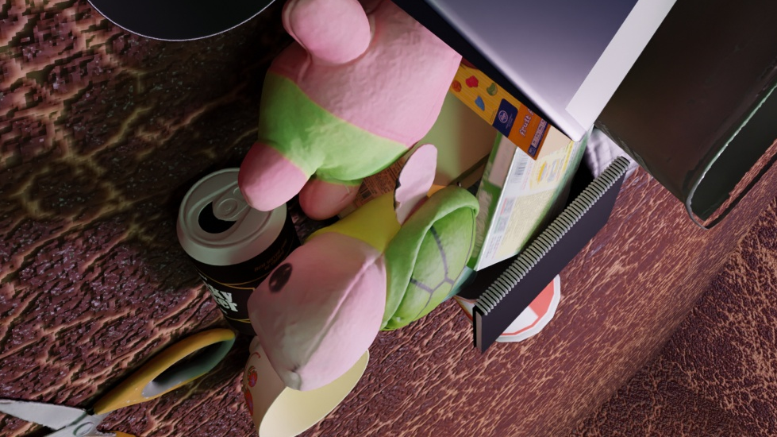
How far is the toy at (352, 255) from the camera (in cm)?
50.5
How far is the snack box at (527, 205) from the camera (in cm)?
64.7
